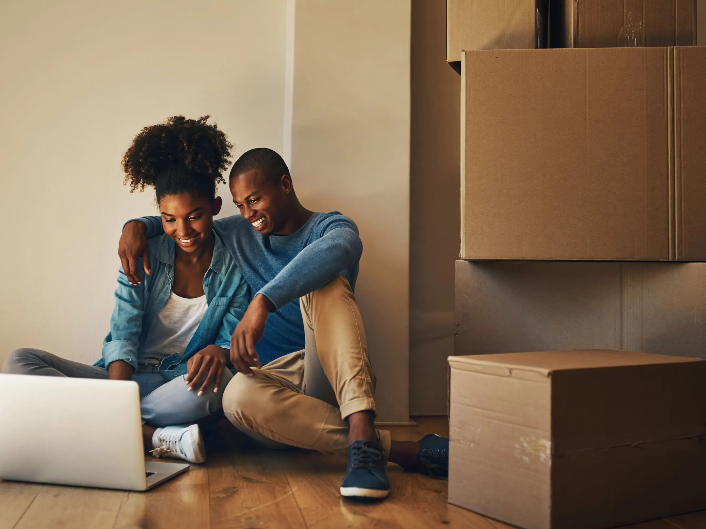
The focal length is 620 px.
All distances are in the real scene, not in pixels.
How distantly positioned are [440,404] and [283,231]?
2.54 ft

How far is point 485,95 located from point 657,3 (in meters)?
0.43

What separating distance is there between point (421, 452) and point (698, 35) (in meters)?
1.62

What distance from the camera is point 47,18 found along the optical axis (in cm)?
177

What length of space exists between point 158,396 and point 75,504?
36 cm

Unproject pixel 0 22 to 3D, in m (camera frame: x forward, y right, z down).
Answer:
(1.75, -0.99, -0.68)

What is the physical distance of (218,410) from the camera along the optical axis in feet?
4.54

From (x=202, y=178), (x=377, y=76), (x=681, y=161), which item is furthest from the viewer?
(x=377, y=76)

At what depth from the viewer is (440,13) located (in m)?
1.95

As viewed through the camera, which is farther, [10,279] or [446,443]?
[10,279]

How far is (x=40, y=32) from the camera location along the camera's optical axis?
1.77m

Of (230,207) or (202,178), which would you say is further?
(230,207)

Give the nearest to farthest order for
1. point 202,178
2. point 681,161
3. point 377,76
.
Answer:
point 681,161 < point 202,178 < point 377,76

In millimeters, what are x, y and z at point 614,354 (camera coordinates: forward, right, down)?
(1149, 480, 165)

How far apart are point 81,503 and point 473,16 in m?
1.22

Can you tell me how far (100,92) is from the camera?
70.2 inches

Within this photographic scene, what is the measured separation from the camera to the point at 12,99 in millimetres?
1752

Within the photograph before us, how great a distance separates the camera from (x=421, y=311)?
1916mm

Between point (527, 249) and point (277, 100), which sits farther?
point (277, 100)

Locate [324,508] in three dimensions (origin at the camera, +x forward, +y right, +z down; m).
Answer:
(1.04, -0.05, 0.41)

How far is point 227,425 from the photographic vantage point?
170cm

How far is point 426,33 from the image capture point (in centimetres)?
193

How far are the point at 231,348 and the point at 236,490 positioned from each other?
26 cm
